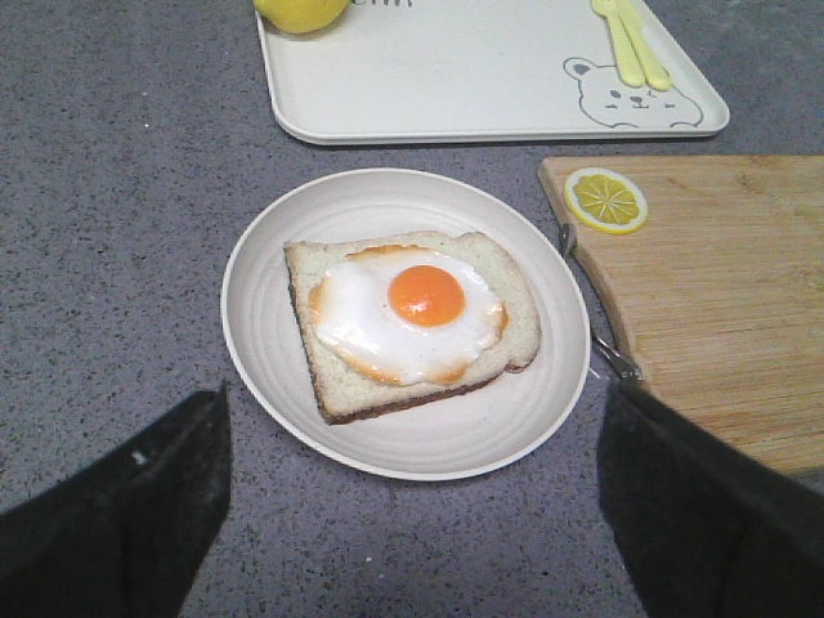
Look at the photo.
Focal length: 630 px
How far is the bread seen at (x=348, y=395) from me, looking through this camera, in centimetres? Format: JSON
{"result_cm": 30.7}
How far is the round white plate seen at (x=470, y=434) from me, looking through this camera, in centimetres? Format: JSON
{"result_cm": 32.0}
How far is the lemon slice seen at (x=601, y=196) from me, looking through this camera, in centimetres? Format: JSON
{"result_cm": 43.1}
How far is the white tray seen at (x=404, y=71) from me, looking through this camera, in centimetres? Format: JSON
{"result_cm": 50.1}
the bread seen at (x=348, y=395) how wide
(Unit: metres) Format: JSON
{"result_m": 0.133}
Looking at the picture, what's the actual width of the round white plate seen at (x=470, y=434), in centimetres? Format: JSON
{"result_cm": 19.3}
